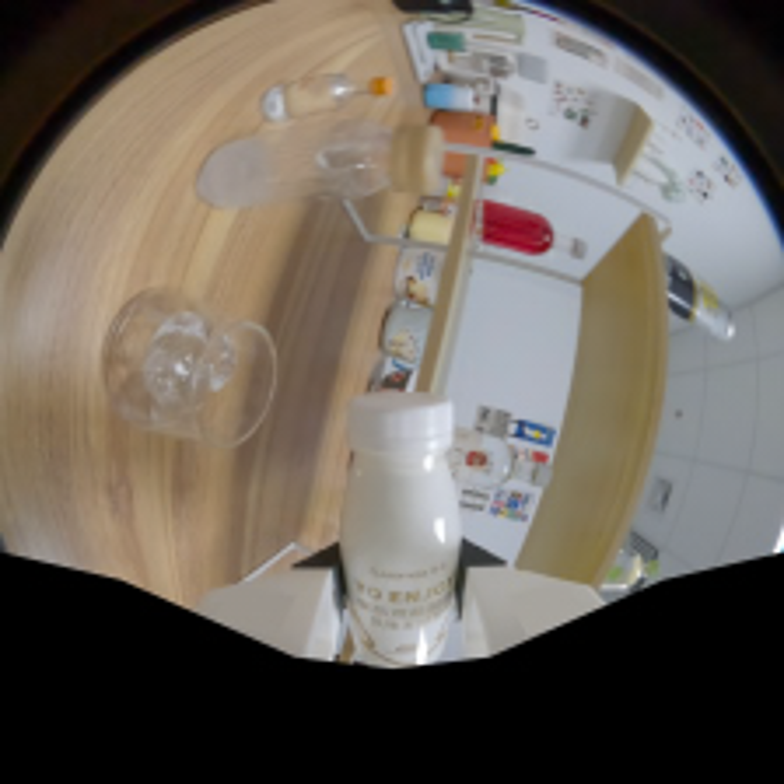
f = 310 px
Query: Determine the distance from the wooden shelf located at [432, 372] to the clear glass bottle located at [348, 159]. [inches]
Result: 5.1 in
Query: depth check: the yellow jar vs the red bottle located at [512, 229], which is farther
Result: the yellow jar
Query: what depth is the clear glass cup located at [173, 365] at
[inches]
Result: 4.1 in
